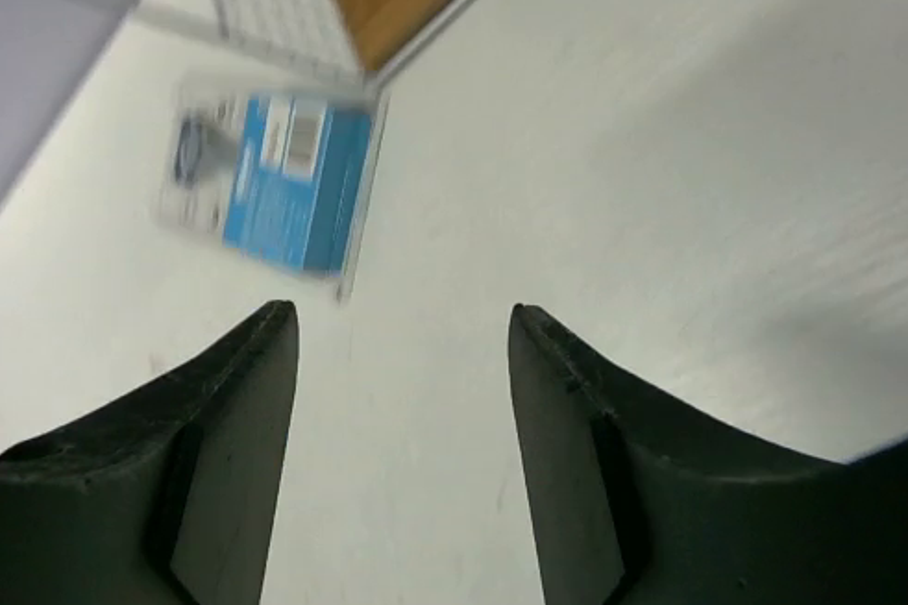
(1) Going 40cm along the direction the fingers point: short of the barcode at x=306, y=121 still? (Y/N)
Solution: N
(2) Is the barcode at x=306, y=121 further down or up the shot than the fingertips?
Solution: up
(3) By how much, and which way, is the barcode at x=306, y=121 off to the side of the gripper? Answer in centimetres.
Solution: 4.3 to the left
